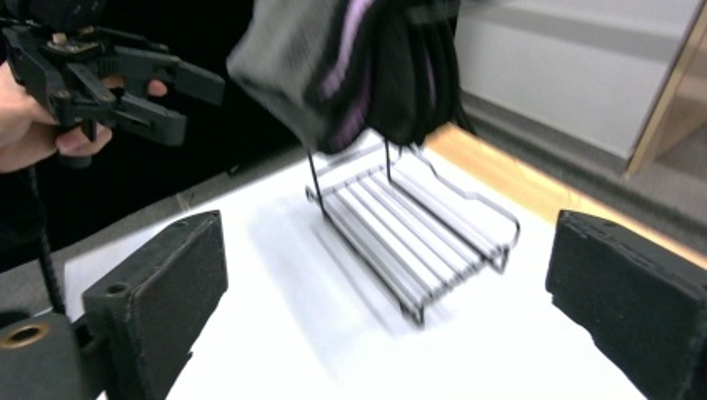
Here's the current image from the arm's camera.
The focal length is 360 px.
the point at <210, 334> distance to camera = 0.359 m
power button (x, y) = Power button not visible
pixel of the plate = Not in this picture
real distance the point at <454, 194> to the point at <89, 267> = 0.468 m
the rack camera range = 0.417 m
